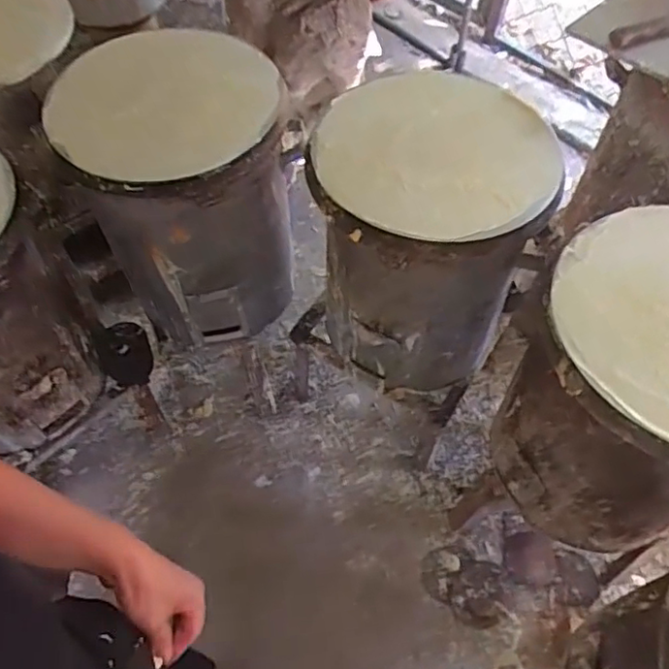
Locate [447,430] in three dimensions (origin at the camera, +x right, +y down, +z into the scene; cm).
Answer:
(29.4, 25.1, 161.6)

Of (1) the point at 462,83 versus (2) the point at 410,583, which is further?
(2) the point at 410,583

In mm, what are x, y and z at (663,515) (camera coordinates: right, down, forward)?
(494, 272, 932)

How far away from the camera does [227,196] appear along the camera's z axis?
1029 mm

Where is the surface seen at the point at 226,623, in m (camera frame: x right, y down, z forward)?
(-0.240, 0.642, 1.378)

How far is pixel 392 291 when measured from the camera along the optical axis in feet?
3.416

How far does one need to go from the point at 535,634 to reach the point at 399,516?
0.382 m

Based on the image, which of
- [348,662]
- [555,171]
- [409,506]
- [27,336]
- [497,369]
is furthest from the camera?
[497,369]

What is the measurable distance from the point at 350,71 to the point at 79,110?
3.692ft

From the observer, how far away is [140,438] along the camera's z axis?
1678 millimetres

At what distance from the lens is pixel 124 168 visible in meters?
1.276

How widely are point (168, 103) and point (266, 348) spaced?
0.750 m

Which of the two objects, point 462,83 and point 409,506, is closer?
point 462,83

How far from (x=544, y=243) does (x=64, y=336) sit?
2.971 feet

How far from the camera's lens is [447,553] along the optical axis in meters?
1.444

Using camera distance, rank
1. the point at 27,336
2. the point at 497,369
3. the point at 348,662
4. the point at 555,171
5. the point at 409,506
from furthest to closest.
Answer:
the point at 497,369 → the point at 409,506 → the point at 348,662 → the point at 27,336 → the point at 555,171

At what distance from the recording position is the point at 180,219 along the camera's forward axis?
1.074 m

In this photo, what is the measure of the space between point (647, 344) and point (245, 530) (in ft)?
3.454

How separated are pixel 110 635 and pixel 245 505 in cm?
107.9

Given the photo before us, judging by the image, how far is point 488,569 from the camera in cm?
142.2

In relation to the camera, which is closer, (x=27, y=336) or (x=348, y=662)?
(x=27, y=336)

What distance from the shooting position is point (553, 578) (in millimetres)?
1403

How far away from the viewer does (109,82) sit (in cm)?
115.9
